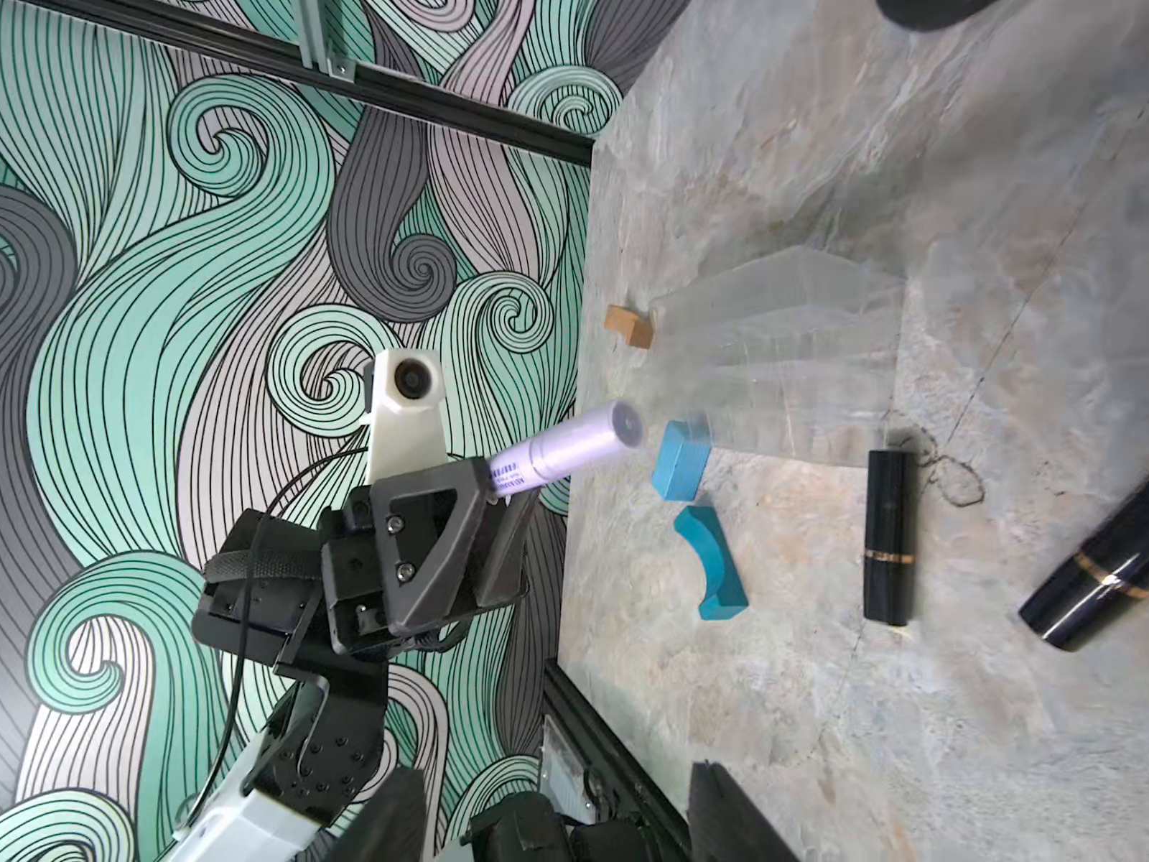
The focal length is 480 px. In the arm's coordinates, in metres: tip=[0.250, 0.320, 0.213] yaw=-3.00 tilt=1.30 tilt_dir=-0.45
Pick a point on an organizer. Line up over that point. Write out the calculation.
Organizer: at (779, 358)
Spot straight below the gripper: (1139, 616)
Error right in the image: about -0.153 m
Error up in the image: about 0.116 m
Image right, in the arm's axes = (cos(yaw), sin(yaw)) = (cos(-3.00), sin(-3.00)) = (-0.990, -0.141)
Image up, in the arm's axes = (-sin(yaw), cos(yaw)) = (0.141, -0.990)
Move = error right * image right + error up * image up = -0.153 * (-0.990, -0.141) + 0.116 * (0.141, -0.990) = (0.168, -0.093) m
Target = tip + move = (0.250, 0.320) + (0.168, -0.093) = (0.418, 0.227) m
Distance to move = sqrt(0.168^2 + (-0.093)^2) = 0.192 m
Lined up before moving (within 0.02 m)? 0.192 >= 0.02, so no
